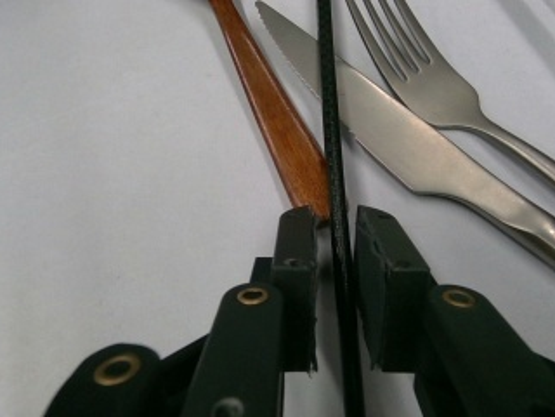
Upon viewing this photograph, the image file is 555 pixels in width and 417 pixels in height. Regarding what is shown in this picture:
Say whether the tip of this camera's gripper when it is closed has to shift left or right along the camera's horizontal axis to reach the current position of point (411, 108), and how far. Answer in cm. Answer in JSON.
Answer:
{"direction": "right", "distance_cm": 3.0}

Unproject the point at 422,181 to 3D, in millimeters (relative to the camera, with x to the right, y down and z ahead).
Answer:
(44, -8, 113)

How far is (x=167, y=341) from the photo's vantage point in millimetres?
108

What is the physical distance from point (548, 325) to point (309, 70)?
0.107m

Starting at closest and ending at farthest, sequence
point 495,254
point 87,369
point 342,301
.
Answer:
point 87,369
point 342,301
point 495,254

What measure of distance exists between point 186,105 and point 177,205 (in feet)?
0.132

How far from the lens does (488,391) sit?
47mm

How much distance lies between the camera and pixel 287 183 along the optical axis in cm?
11.7

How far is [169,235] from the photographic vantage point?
0.121 metres

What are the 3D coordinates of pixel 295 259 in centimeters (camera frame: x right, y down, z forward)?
(0.4, 1.0, 7.3)

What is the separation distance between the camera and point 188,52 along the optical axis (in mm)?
150

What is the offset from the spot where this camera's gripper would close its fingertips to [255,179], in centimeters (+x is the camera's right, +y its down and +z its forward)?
(-2.1, -1.6, 1.2)

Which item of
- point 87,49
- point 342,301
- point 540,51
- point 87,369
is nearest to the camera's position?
point 87,369

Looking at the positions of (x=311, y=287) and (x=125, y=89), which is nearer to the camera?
(x=311, y=287)

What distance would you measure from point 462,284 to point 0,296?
13.9cm

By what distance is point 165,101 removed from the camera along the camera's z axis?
5.58 inches

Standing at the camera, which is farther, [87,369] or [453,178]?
[453,178]

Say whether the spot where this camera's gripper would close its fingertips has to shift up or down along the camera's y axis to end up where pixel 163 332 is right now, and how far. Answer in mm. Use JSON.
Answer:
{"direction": "down", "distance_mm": 29}

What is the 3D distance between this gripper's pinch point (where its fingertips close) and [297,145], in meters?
0.029

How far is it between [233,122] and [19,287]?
0.281 ft

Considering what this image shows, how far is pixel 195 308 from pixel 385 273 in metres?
0.062

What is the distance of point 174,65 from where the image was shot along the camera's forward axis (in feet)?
0.486

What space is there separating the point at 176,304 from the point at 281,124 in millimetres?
65

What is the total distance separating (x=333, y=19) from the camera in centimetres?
14.6

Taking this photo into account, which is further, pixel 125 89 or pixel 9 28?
pixel 9 28

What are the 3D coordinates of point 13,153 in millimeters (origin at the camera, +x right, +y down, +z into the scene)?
(-96, -20, 141)

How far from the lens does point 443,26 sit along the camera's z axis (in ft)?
0.456
